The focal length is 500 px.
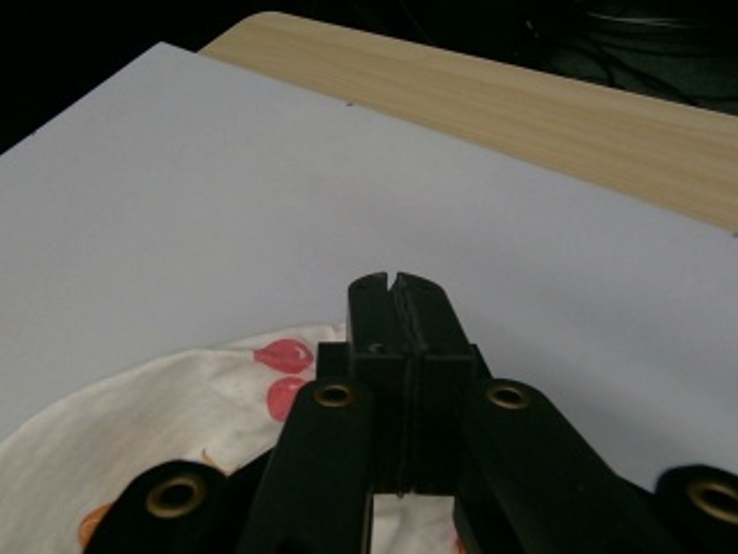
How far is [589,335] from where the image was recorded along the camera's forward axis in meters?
0.187

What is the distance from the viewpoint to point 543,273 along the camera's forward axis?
0.206 m

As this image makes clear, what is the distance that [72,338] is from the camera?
0.229 meters

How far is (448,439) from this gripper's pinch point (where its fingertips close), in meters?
0.039

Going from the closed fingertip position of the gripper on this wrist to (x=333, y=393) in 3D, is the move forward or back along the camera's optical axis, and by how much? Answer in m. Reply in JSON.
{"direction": "back", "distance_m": 0.038}

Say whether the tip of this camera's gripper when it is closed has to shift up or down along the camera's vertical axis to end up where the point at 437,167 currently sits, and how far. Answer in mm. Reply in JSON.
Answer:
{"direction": "up", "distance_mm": 61}

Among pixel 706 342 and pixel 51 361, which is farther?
pixel 51 361

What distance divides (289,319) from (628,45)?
149.2 centimetres

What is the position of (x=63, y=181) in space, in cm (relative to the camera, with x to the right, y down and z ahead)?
(-19.5, -6.1, 30.7)

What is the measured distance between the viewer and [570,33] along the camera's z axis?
1.352 m

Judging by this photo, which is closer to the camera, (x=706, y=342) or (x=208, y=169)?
(x=706, y=342)

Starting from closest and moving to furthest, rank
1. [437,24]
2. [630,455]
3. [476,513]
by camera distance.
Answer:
[476,513] → [630,455] → [437,24]

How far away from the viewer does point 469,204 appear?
0.770ft

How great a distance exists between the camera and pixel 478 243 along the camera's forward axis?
8.67 inches

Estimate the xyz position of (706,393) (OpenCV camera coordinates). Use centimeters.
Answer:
(10.9, 3.8, 16.8)

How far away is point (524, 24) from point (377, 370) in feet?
4.621

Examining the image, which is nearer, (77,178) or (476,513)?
(476,513)

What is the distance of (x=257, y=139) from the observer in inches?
11.64

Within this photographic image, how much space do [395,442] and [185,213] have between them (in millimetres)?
222

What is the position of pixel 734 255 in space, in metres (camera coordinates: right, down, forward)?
(0.138, -0.008, 0.196)

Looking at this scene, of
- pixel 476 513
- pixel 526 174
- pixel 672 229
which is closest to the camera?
pixel 476 513

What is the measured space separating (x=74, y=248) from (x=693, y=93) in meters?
1.396

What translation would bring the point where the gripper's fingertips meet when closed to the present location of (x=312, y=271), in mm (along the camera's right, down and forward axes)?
(-28, -9, 115)

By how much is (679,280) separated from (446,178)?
0.107 m

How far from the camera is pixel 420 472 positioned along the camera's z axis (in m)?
0.082

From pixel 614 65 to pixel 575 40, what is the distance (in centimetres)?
14.3

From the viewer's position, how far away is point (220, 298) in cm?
22.7
